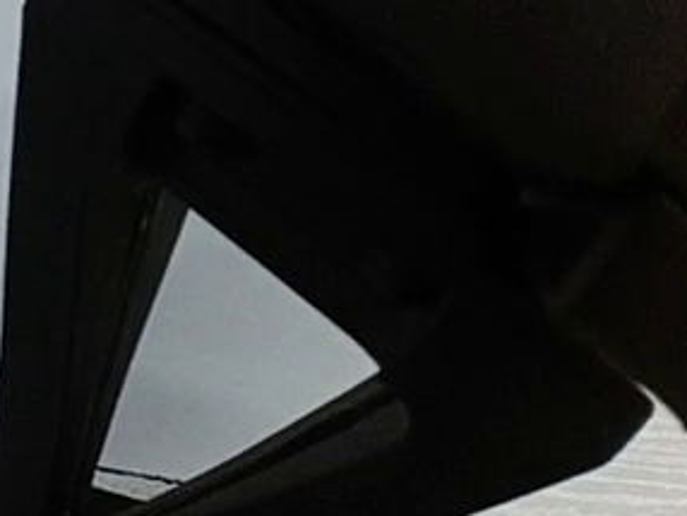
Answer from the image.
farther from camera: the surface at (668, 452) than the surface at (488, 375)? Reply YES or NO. YES
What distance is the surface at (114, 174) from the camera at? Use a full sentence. The surface at (114, 174) is at a depth of 7.0 centimetres.
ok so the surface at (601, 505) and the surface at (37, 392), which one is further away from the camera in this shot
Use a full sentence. As for the surface at (601, 505) and the surface at (37, 392), the farther away is the surface at (601, 505).
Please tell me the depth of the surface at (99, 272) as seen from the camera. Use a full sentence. From the viewpoint of this photo, the surface at (99, 272) is 7.6 centimetres away.
